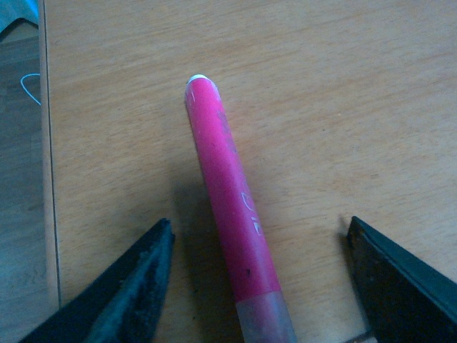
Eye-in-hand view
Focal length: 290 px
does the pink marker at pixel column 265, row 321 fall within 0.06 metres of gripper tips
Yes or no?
Yes.
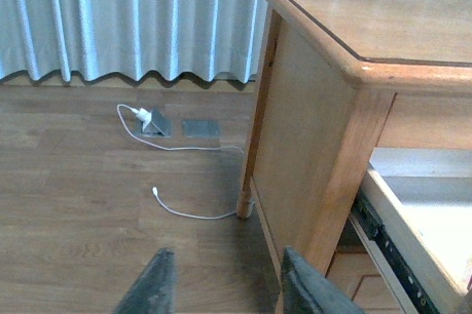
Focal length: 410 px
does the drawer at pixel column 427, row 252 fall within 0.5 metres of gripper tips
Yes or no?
Yes.
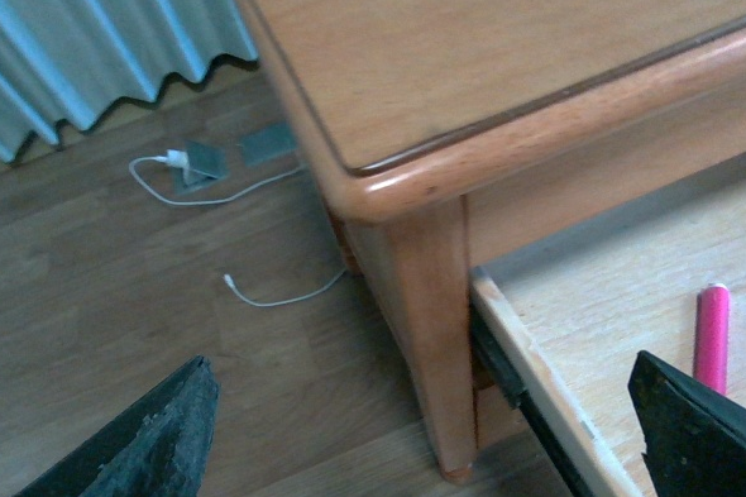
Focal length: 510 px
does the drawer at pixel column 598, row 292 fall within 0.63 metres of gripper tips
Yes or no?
Yes.
